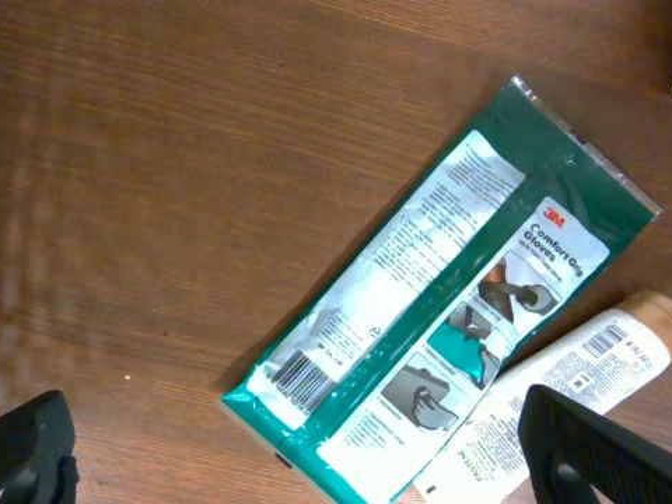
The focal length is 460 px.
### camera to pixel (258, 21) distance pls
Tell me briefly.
The depth of pixel (258, 21) is 0.315 metres.

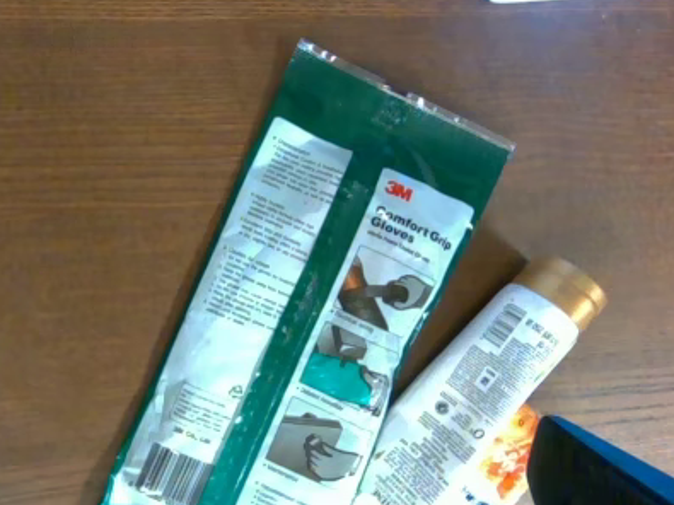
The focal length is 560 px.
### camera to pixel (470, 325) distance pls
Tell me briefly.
The depth of pixel (470, 325) is 0.346 metres.

